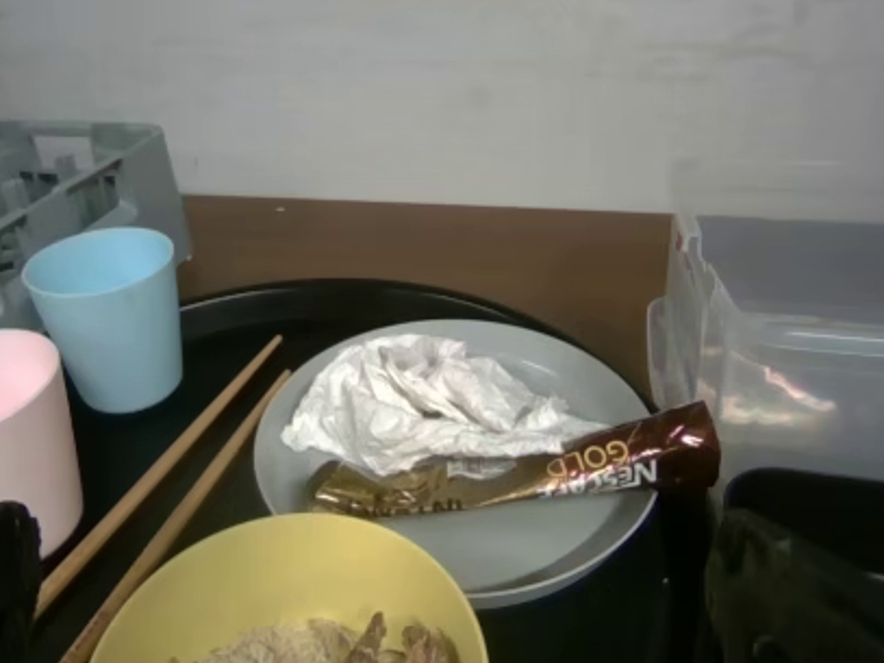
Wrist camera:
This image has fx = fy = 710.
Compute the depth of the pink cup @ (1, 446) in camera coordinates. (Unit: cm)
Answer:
25.5 cm
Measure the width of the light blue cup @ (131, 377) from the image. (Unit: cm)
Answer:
6.4 cm
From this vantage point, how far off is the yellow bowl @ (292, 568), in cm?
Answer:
25.5 cm
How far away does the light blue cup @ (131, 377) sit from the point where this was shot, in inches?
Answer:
14.4 in
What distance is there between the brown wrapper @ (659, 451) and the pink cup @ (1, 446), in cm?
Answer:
24.7 cm
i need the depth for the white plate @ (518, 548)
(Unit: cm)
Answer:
29.4 cm
